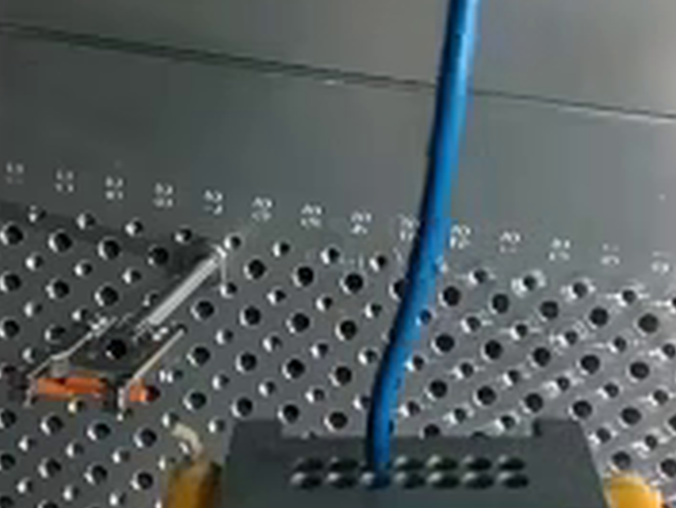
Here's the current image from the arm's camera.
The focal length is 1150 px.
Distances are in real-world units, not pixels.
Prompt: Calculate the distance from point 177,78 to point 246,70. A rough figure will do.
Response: 3 centimetres

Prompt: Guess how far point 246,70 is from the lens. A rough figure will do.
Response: 45 centimetres

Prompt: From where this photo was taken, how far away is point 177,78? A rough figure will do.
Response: 46 centimetres

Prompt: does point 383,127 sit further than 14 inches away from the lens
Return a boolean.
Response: true

